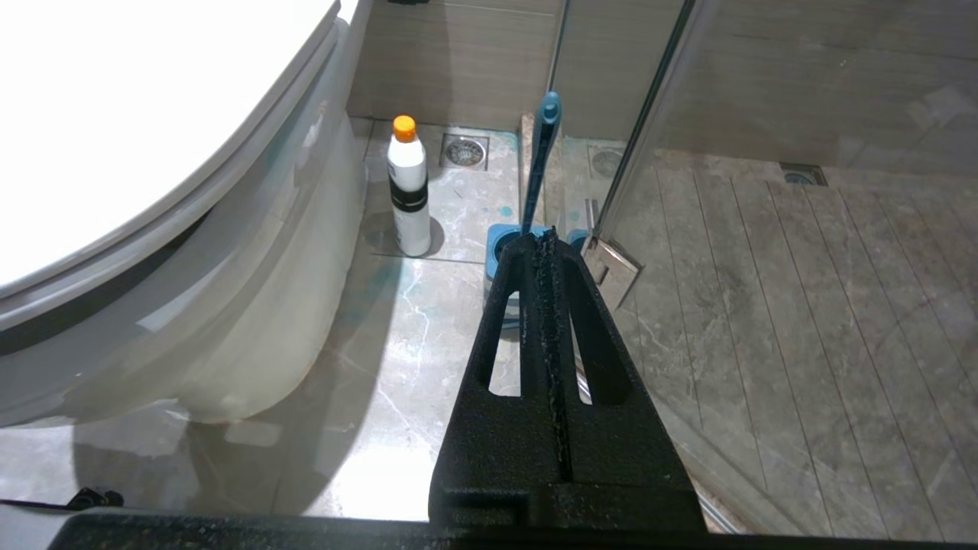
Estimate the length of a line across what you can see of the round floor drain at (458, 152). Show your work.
Physical span ≈ 8.4 cm
Opposite edges: (445, 151), (484, 154)
Span in the image = √((484 − 445)² + (154 − 151)²) = 39 px
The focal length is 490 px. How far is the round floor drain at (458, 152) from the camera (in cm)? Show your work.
Distance from the camera = focal length × physical span / span in the image = 490 × 8.4 / 39 = 105.5 cm
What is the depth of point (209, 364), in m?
0.53
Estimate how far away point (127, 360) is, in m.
0.36
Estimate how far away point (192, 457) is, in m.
0.69
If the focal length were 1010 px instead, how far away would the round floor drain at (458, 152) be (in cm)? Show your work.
Distance from the camera = focal length × physical span / span in the image = 1010 × 8.4 / 39 = 217.5 cm
